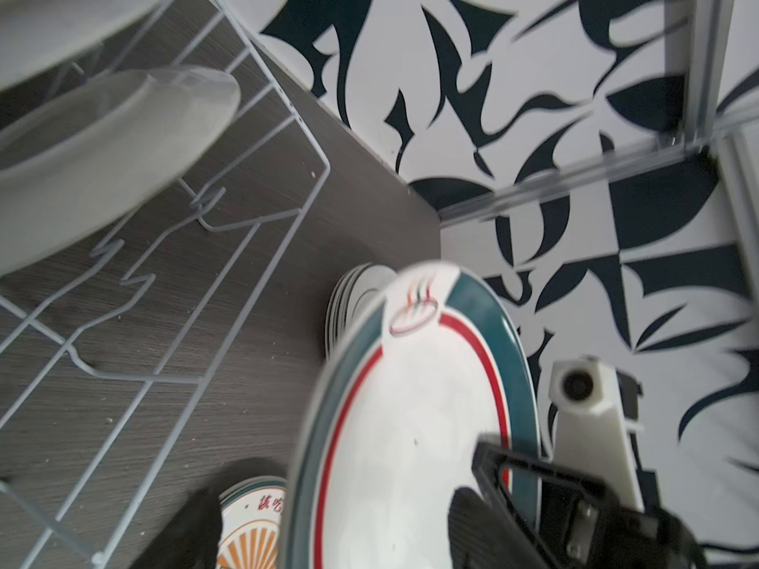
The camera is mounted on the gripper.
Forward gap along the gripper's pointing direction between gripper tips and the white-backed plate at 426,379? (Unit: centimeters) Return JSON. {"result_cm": 6.4}
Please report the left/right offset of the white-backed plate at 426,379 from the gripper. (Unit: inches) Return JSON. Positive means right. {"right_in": 1.7}
